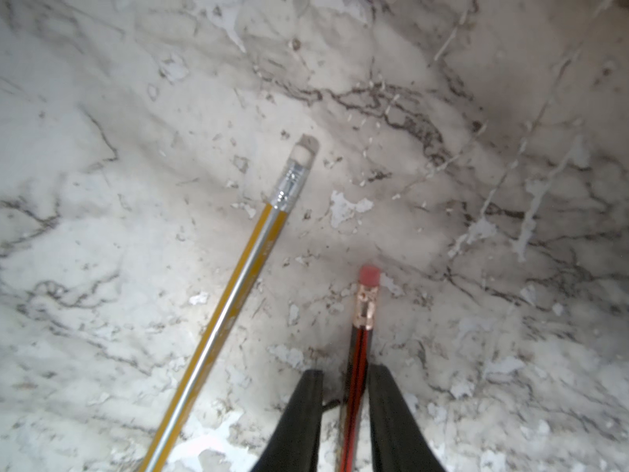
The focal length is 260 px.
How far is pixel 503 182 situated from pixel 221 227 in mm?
99

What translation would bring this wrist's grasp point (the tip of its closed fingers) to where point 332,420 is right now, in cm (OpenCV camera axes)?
(-0.2, 1.6, 0.7)

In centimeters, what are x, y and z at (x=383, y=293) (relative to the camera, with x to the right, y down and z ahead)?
(2.5, 1.9, 9.4)

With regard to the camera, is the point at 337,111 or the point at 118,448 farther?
the point at 118,448

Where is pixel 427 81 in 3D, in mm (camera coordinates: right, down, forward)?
(37, -47, 83)

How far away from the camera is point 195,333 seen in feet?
0.321

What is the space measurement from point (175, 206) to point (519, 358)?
0.137 meters

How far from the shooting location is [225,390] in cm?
10.1

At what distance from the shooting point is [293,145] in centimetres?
8.7

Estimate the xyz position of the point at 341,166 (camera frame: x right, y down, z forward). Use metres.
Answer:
(0.009, -0.022, 0.088)

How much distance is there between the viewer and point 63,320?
9.8 cm

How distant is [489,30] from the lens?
8.0cm

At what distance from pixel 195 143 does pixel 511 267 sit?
0.384 feet

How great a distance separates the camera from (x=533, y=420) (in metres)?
0.100

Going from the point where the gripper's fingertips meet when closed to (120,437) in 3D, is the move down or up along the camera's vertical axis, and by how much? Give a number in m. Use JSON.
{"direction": "down", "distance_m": 0.019}

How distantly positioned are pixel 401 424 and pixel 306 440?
2.5 cm

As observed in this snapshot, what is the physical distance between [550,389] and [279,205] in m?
0.126

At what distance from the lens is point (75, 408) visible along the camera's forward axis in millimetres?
103

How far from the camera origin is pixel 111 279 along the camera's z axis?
3.75 inches

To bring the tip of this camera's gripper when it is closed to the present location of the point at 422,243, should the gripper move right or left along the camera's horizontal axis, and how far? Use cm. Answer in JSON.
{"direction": "right", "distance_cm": 2.9}

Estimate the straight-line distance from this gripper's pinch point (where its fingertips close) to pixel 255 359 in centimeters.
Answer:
3.2

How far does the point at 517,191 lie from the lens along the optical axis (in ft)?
0.287

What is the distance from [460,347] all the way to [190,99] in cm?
12.3
